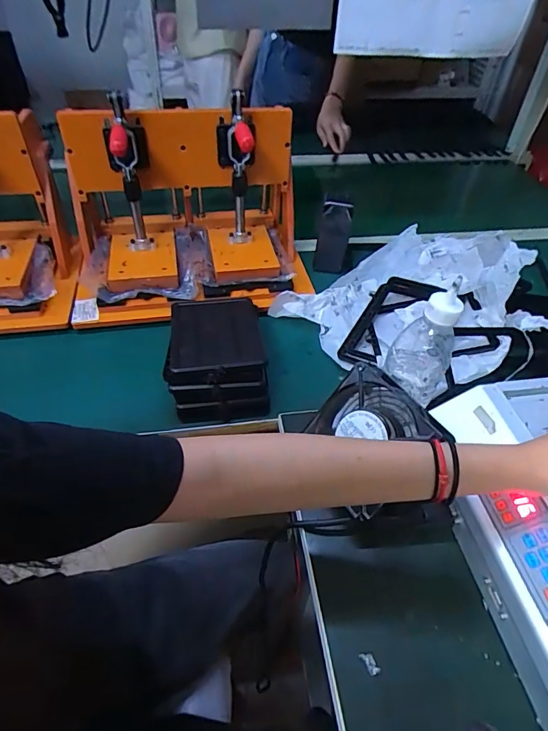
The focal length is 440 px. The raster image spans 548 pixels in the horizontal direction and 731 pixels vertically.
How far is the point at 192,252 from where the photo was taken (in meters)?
0.742

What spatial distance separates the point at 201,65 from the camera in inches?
87.64

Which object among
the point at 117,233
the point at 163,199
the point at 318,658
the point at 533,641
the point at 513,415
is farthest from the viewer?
the point at 163,199

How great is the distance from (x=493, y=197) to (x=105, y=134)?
3.842 ft

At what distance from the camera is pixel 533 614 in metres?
0.323

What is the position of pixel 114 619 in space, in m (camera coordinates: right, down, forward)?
(-0.176, 0.281, 0.484)

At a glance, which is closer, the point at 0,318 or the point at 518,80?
the point at 0,318

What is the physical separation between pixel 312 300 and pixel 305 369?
12.5cm

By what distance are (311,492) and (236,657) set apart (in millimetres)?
905

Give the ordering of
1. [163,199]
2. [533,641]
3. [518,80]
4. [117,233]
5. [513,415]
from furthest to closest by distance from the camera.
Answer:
[518,80] → [163,199] → [117,233] → [513,415] → [533,641]

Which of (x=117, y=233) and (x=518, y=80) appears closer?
(x=117, y=233)

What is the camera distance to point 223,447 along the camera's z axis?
338 mm

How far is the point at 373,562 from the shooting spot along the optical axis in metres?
0.425

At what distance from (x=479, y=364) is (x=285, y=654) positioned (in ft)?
2.933

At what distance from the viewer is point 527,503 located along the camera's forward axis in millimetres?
359

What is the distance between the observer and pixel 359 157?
3.973 ft

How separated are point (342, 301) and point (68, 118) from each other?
467 millimetres

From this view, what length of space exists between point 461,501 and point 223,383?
0.937 ft

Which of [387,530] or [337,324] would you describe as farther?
[337,324]

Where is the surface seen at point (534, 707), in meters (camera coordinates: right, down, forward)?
(0.207, 0.272, 0.348)

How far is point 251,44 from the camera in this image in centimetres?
170.6

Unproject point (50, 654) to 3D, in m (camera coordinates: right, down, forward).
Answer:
(-0.227, 0.295, 0.446)

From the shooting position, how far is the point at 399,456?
33.4 cm
